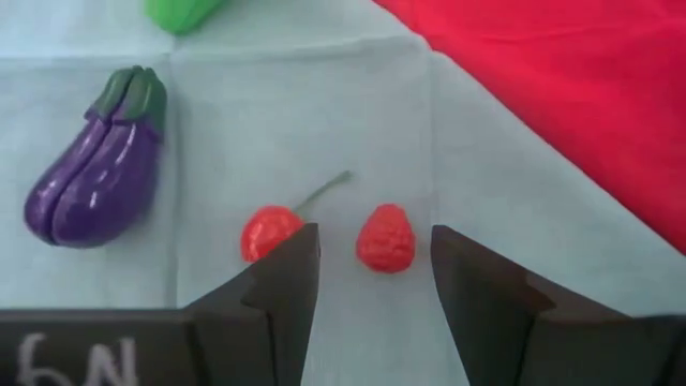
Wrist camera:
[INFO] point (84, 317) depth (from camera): 35 millimeters
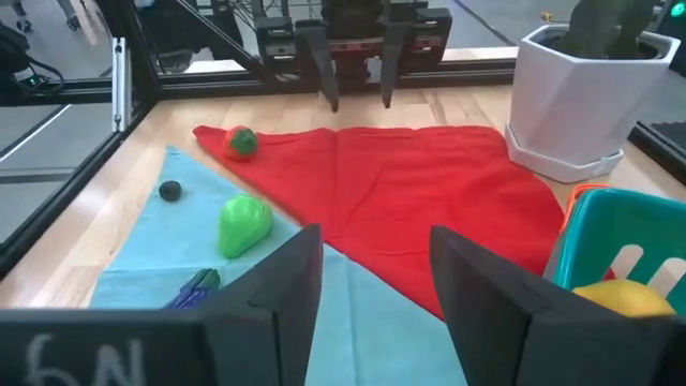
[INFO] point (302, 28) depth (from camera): 319 millimeters
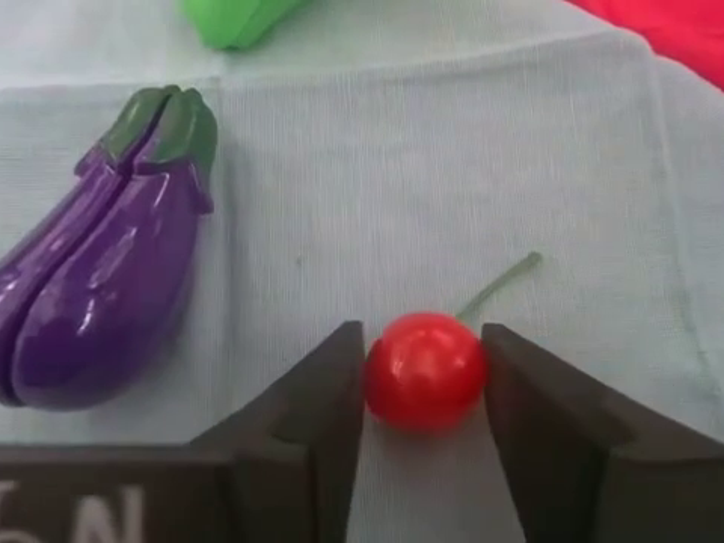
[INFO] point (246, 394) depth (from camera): 111 millimeters
